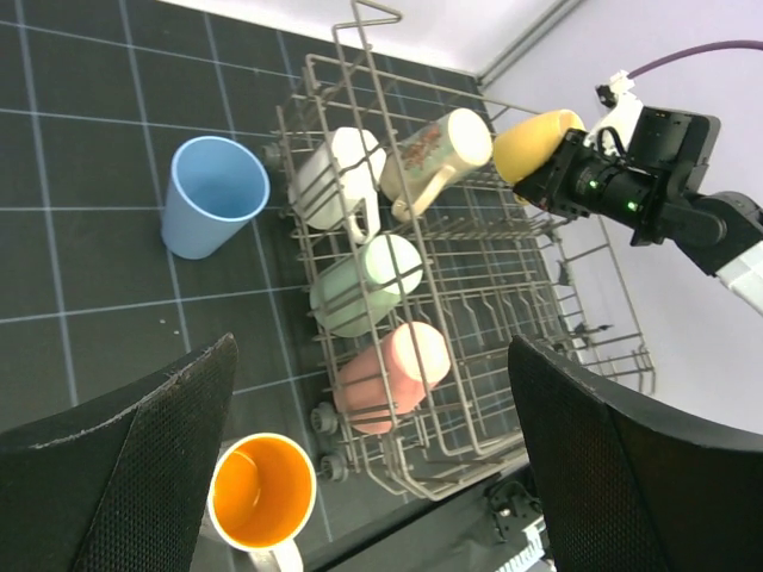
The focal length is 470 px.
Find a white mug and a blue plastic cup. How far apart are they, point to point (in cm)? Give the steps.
White mug: at (316, 193), depth ~ 50.1 cm
Blue plastic cup: at (218, 190), depth ~ 49.1 cm
Gap in the image plane ~ 10.2 cm
Depth gap = 50.1 - 49.1 = 1.0 cm
Total distance = sqrt(gap in the image plane**2 + depth gap**2) = sqrt(10.2**2 + 1.0**2) = 10.2 cm
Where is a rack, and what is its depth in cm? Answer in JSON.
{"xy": [489, 291], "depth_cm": 77.4}
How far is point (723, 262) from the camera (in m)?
0.422
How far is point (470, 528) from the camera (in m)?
0.599
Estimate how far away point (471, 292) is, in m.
0.751
